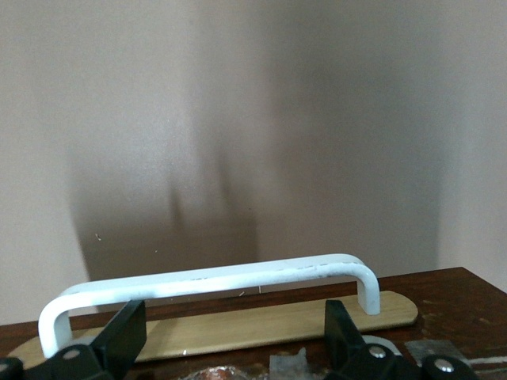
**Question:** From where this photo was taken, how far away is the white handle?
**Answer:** 14.4 cm

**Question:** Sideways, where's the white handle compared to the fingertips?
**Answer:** left: 8.4 cm

